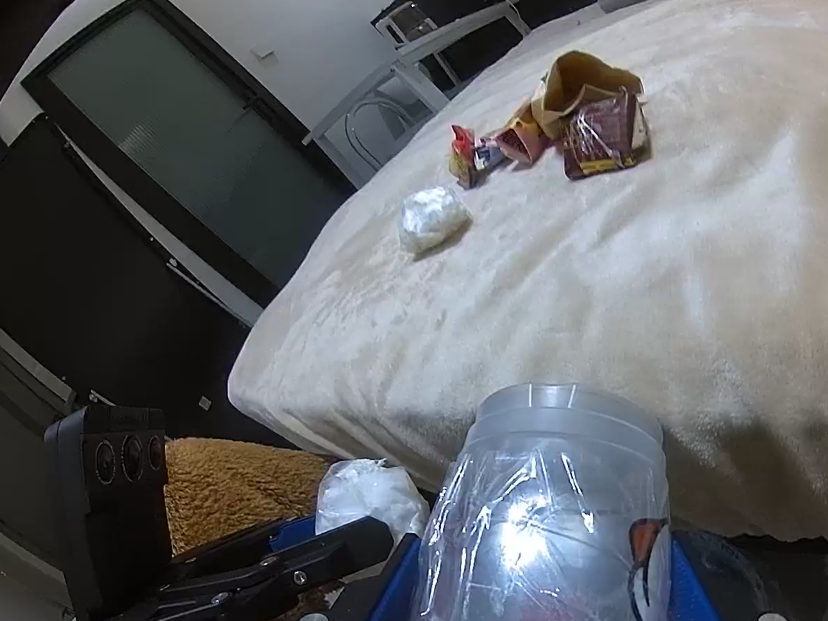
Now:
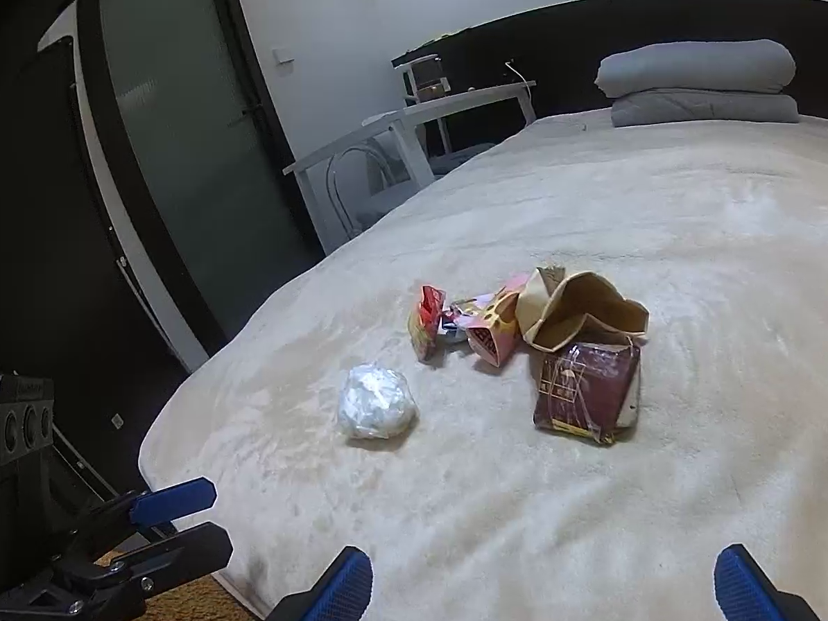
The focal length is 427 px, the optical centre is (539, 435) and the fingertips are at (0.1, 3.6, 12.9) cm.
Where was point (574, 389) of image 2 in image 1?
[589, 133]
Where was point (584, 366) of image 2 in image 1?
[593, 116]
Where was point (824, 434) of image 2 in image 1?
[814, 110]
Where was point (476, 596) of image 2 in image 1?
[538, 297]
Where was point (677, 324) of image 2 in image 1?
[671, 85]
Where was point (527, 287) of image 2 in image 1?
[536, 93]
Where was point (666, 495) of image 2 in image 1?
[689, 180]
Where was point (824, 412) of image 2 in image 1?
[810, 101]
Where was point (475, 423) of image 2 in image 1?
[519, 199]
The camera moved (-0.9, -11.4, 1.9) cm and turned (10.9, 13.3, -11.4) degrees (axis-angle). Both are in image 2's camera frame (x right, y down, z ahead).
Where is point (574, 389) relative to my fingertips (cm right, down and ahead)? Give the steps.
Match in image 1: (589, 133)
Lens distortion: too large to triangulate
Depth by eye ≈ 23.3 cm
Right of the camera = (x − centre x) × depth / focal length = (574 − 539) × 23.3 / 427 = 1.9 cm
Down from the camera = (y − centre y) × depth / focal length = (389 − 435) × 23.3 / 427 = -2.5 cm
From the fingertips = (right, down, depth) − fingertips = (1.9, -2.5, 23.3) − (0.1, 3.6, 12.9) = (1.8, -6.1, 10.4) cm
Between the fingers? no
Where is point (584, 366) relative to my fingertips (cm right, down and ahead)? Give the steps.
Match in image 1: (593, 116)
Lens distortion: too large to triangulate
Depth by eye ≈ 23.2 cm
Right of the camera = (x − centre x) × depth / focal length = (584 − 539) × 23.2 / 427 = 2.4 cm
Down from the camera = (y − centre y) × depth / focal length = (366 − 435) × 23.2 / 427 = -3.7 cm
From the fingertips = (right, down, depth) − fingertips = (2.4, -3.7, 23.2) − (0.1, 3.6, 12.9) = (2.3, -7.3, 10.3) cm
Between the fingers? no
